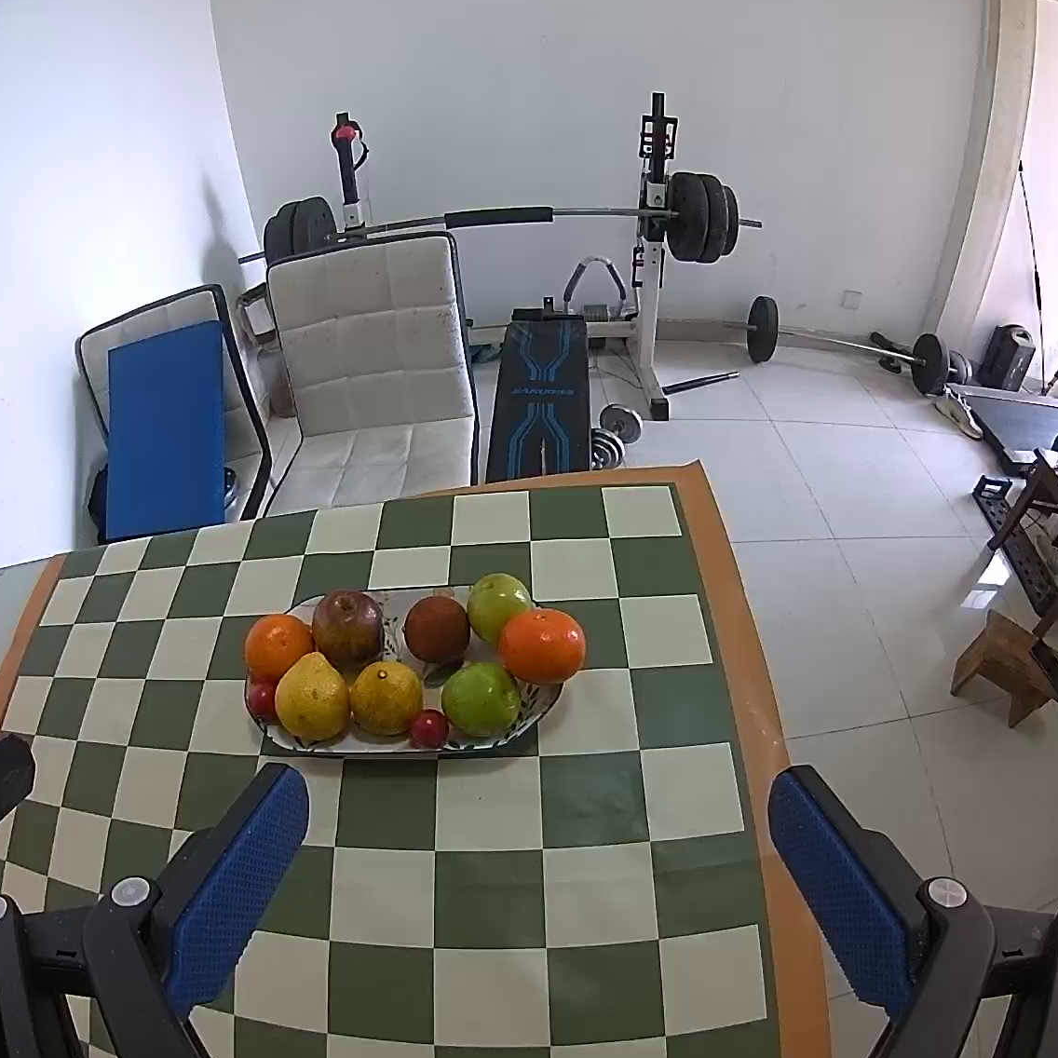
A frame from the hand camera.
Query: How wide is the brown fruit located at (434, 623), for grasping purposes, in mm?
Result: 53 mm
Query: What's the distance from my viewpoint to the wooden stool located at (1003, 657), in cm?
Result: 104.1 cm
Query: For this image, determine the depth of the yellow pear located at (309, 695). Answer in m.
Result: 0.404 m
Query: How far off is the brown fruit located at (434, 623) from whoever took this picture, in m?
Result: 0.454 m
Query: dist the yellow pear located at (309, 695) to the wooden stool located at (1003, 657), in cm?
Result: 144.3 cm
